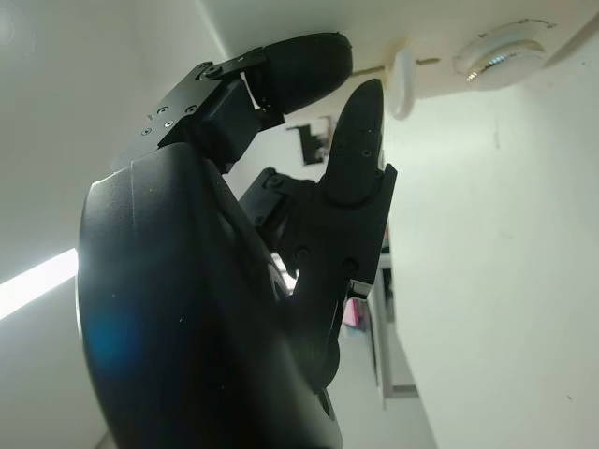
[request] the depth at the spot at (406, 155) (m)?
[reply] 0.453 m
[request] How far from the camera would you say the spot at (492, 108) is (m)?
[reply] 0.205 m
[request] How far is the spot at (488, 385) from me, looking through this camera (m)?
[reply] 0.278 m
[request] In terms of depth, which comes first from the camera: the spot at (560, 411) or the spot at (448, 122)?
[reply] the spot at (560, 411)
